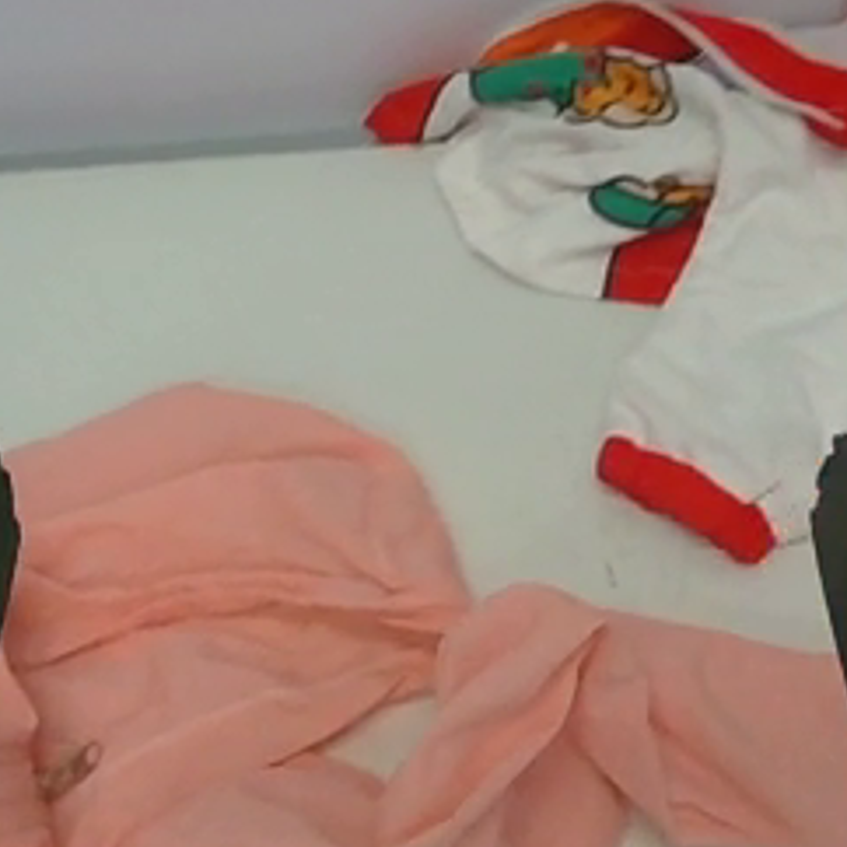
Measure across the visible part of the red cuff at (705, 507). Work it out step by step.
Actual size ≈ 8.2 cm
Opposite edges: (600, 448), (771, 544)
Size in the image = sqrt((771 - 600)^2 + (544 - 448)^2) = 196 px
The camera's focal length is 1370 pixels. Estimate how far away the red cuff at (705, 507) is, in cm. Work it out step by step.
Distance = focal length * actual size / size in the image = 1370 * 8.2 / 196 = 57.3 cm
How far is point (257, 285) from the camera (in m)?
0.723
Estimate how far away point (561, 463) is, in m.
0.610
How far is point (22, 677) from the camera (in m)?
0.577
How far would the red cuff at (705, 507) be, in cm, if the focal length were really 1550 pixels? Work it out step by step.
Distance = focal length * actual size / size in the image = 1550 * 8.2 / 196 = 64.8 cm
